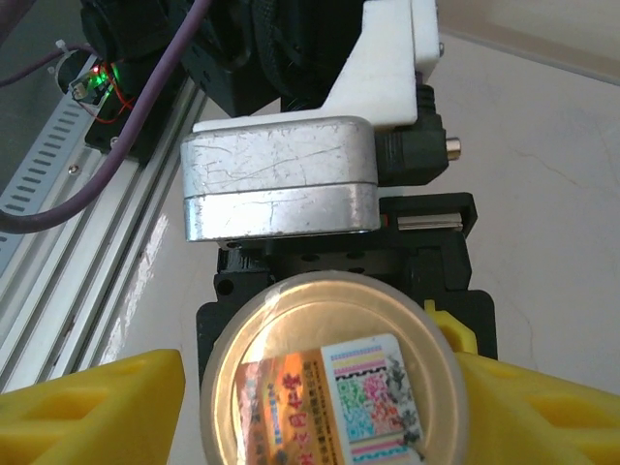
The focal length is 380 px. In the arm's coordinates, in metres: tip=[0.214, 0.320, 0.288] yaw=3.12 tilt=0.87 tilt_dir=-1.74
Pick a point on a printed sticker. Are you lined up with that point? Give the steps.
Printed sticker: at (373, 392)
Going straight down, the gripper lands at: (313, 368)
Offset right in the image ≈ 0.006 m
Offset up in the image ≈ -0.006 m
Image right, in the arm's axes = (cos(yaw), sin(yaw)) = (cos(3.12), sin(3.12)) = (-1.000, 0.022)
Image up, in the arm's axes = (-sin(yaw), cos(yaw)) = (-0.022, -1.000)
Move = offset right × image right + offset up × image up = 0.006 × (-1.000, 0.022) + (-0.006) × (-0.022, -1.000) = (-0.006, 0.006) m
New position = tip + move = (0.214, 0.320) + (-0.006, 0.006) = (0.208, 0.326) m
Length of the move = √((-0.006)² + 0.006²) = 0.008 m
Lined up (within 0.02 m)? 0.008 < 0.02, so yes
